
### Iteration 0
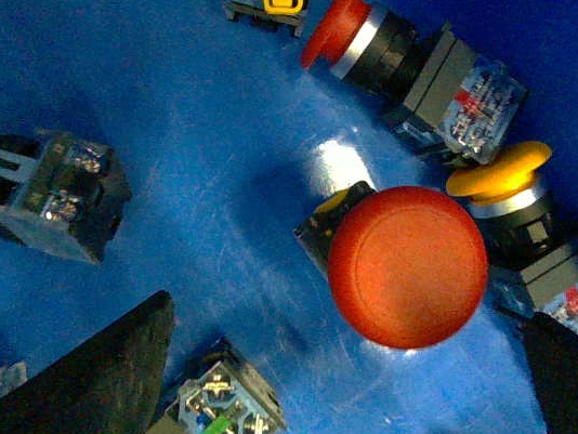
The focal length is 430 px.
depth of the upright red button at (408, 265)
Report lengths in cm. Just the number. 9.0
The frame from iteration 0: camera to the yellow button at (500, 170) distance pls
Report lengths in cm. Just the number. 13.9
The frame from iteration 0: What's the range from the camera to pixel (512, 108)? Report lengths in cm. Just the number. 14.2

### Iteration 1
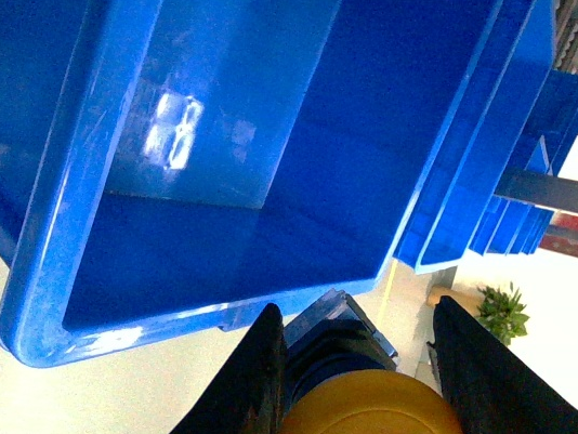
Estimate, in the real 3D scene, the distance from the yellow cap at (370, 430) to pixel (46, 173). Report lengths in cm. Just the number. 12.9
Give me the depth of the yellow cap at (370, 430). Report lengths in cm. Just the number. 7.2
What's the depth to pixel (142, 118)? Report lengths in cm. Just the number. 36.1
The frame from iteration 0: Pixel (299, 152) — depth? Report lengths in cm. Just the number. 16.3
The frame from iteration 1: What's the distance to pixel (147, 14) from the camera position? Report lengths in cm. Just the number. 14.0
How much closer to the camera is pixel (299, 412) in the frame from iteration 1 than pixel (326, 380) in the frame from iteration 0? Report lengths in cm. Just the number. 8.5
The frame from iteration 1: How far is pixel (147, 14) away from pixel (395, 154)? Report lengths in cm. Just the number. 31.0
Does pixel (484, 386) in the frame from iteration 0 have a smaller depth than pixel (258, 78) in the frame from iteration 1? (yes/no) Yes.
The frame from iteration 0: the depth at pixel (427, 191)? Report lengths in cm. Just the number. 9.4
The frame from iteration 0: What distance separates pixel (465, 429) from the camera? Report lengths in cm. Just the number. 16.8
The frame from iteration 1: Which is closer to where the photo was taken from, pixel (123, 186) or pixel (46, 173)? pixel (46, 173)
